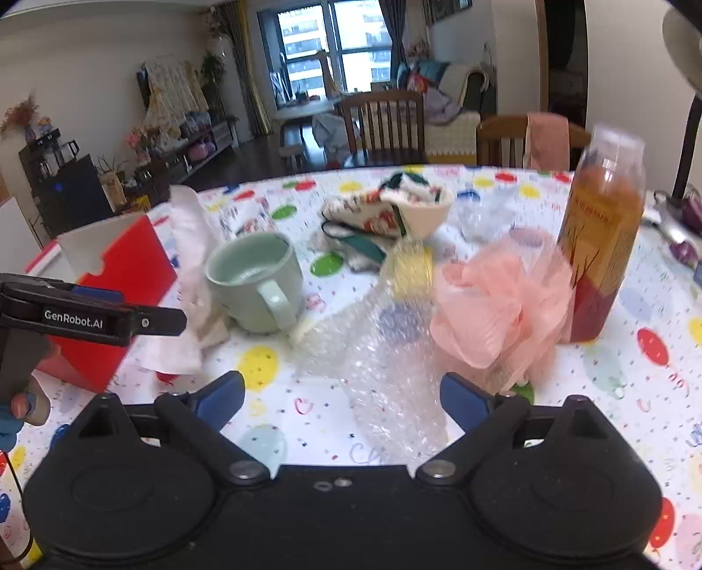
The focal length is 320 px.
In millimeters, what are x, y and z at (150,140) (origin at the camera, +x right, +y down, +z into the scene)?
(-1982, -1633, 2649)

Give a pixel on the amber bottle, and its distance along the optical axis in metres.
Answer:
[606,237], 0.173 metres

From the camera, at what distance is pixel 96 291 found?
0.220 metres

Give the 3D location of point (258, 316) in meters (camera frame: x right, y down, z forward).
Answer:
(-0.076, 0.016, 0.288)

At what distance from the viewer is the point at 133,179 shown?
247.6cm

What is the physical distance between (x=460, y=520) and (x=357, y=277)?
12.61 inches

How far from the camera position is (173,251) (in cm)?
48.6

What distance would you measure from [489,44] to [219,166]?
316.1cm

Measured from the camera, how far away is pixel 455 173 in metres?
0.536

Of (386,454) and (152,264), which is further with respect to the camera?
(152,264)

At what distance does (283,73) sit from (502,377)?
5.471m

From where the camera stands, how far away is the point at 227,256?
31.4cm

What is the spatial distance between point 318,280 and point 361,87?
503.1cm

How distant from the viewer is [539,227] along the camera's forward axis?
382 millimetres

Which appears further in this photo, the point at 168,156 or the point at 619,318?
the point at 168,156

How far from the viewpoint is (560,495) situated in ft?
0.138

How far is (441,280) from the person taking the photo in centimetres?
22.5
